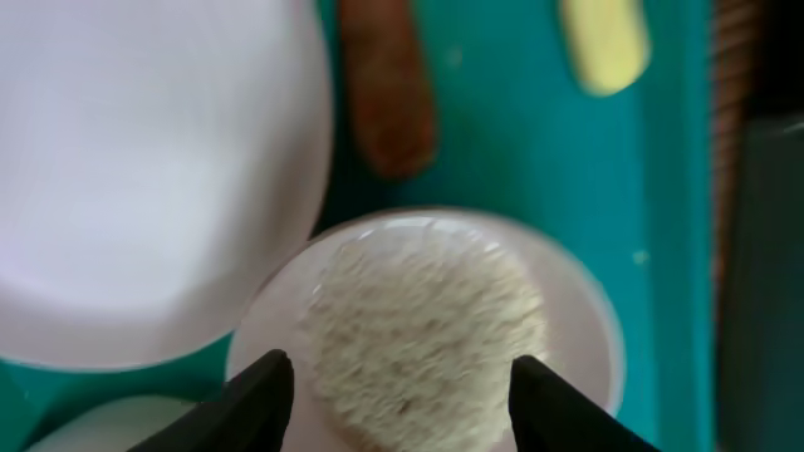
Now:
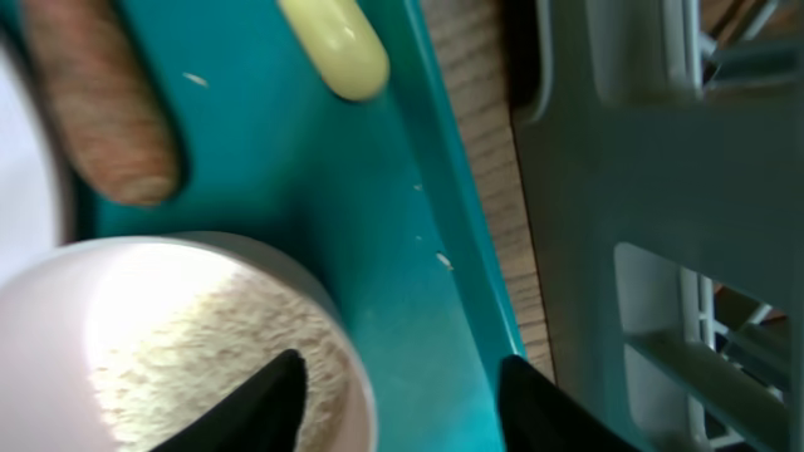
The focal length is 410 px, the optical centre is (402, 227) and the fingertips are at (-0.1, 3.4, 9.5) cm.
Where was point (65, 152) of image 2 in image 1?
[349, 126]
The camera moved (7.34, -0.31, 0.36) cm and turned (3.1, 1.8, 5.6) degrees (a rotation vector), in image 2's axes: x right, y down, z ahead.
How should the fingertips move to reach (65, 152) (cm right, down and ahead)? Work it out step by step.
Match in image 1: (349, 126)
Lens distortion: small
Corrected for the turn = (349, 126) rotated by (-3.1, -1.8, -5.6) degrees = (328, 155)
Shift in x = 328 - 65 = 263 px
Pixels from centre = 328 - 402 = -74 px
Depth = (focal length × move right - pixels from centre × move ahead) / shift = (410 × 7.34 - (-74) × 0.36) / 263 = (3009.4 - (-26.64)) / 263 = 3036.04 / 263 = 11.5 cm
Right of the camera ≈ -9.6 cm
Down from the camera ≈ -2.2 cm
Offset = (right, down, depth) - fingertips = (-9.6, -2.2, 11.5) - (-0.1, 3.4, 9.5) = (-9.5, -5.6, 2.0) cm
Between the fingers? no
